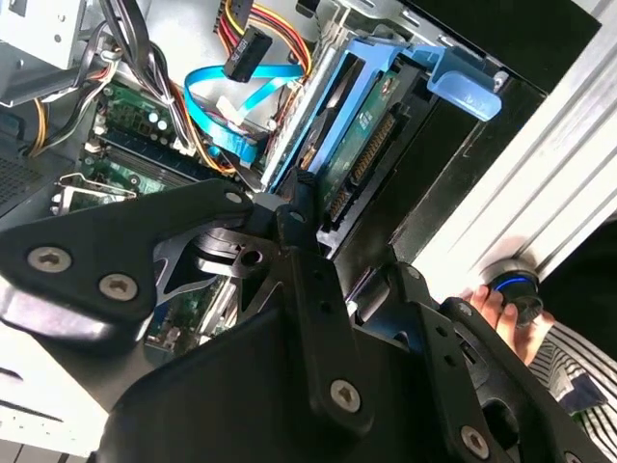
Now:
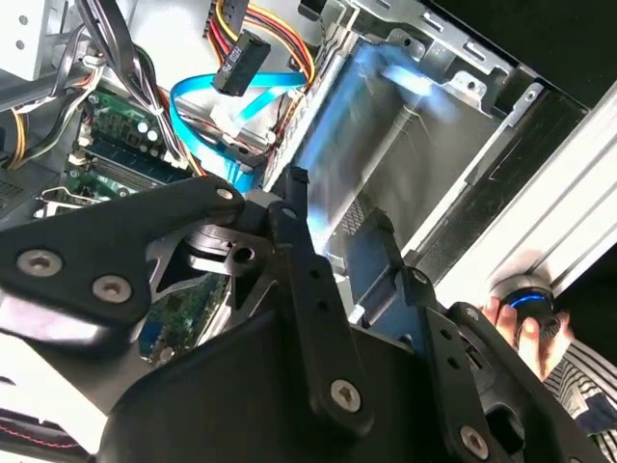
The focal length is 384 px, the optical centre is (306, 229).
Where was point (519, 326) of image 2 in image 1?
[501, 309]
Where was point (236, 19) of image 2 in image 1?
[242, 16]
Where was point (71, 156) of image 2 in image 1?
[87, 144]
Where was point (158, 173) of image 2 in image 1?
[167, 159]
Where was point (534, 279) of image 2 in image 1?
[520, 263]
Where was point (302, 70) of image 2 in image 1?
[300, 63]
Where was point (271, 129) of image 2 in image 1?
[272, 118]
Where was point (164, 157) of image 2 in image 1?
[173, 145]
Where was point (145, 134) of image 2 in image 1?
[155, 124]
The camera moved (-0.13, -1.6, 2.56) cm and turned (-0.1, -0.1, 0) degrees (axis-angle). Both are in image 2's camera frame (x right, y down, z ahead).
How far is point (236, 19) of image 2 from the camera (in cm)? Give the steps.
Same point in image 1: (242, 16)
Lens distortion: small
With the camera's turn undone = (242, 16) rotated by (0.1, 0.1, 0) degrees = (243, 15)
Parallax in x = 243 − 236 = 7 px, too small to triangulate
Depth ≈ 16.2 cm
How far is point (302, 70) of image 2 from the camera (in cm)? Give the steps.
Same point in image 1: (300, 63)
Lens distortion: small
With the camera's turn undone = (300, 63) rotated by (0.1, 0.1, 0) degrees = (301, 62)
Parallax in y = 62 − 70 = -8 px, too small to triangulate
Depth ≈ 22.4 cm
